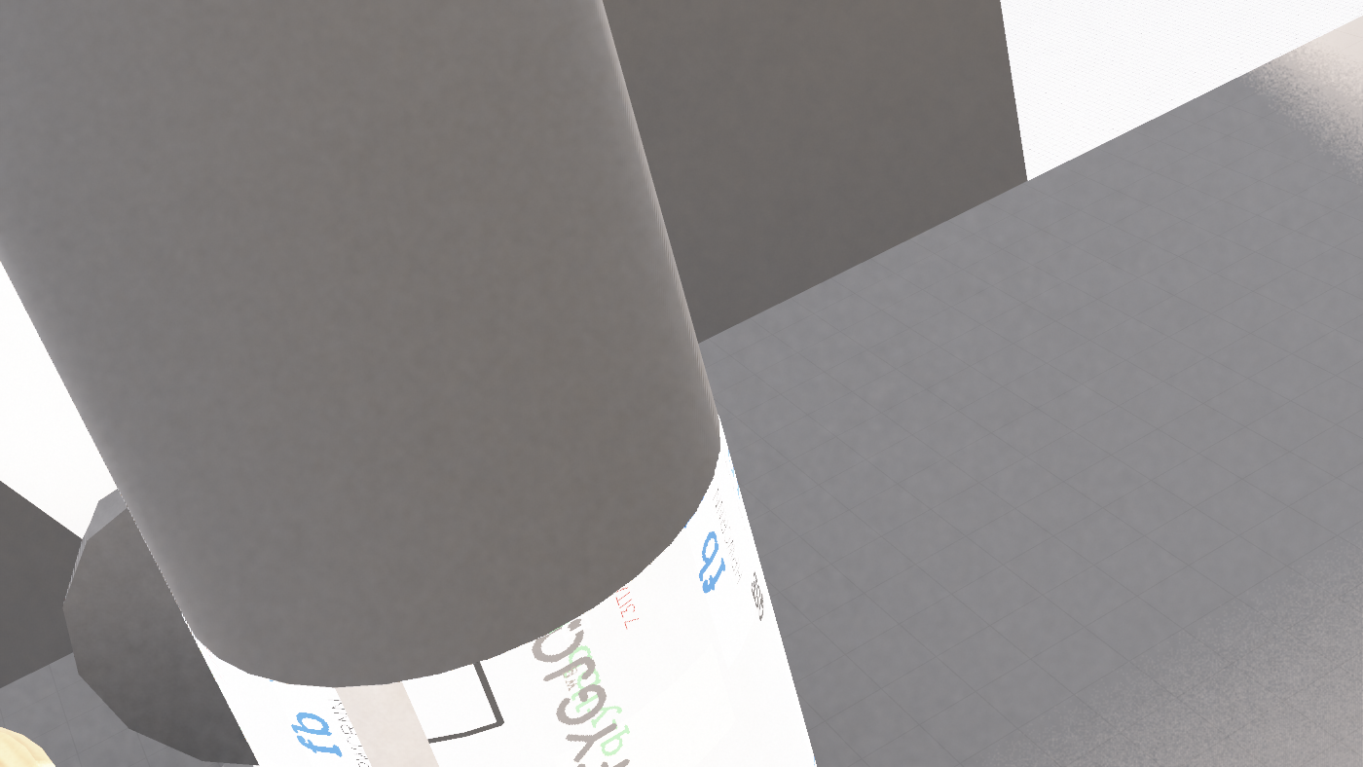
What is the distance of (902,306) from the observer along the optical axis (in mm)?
586

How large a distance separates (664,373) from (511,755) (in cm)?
5.8

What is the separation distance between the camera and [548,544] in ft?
0.759

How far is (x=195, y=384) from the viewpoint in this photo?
8.34 inches

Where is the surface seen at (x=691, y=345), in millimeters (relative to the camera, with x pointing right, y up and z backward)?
(2, 6, -254)

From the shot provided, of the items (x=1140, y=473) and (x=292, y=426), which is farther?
(x=1140, y=473)

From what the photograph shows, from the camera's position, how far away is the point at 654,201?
246 millimetres

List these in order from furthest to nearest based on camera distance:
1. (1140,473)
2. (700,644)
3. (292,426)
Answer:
(1140,473)
(700,644)
(292,426)

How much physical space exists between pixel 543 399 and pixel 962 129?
86.6 cm

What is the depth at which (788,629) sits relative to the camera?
463 millimetres

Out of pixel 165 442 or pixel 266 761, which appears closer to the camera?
pixel 165 442

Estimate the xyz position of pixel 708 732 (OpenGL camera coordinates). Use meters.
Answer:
(0.004, -0.053, -0.262)

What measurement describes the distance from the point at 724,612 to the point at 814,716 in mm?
181

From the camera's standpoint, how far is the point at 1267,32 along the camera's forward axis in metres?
2.676

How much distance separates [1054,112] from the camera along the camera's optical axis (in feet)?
8.606

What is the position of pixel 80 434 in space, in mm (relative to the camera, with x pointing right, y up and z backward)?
(-111, -9, -321)

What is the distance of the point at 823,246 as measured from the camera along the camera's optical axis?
1.039 meters

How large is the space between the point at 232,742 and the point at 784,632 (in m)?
0.165

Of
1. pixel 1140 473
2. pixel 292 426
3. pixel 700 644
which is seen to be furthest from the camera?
pixel 1140 473

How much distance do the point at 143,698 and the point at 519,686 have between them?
0.131 metres

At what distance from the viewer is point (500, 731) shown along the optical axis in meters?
0.242

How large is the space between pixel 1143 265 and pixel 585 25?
387mm

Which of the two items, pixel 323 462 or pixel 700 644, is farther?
pixel 700 644
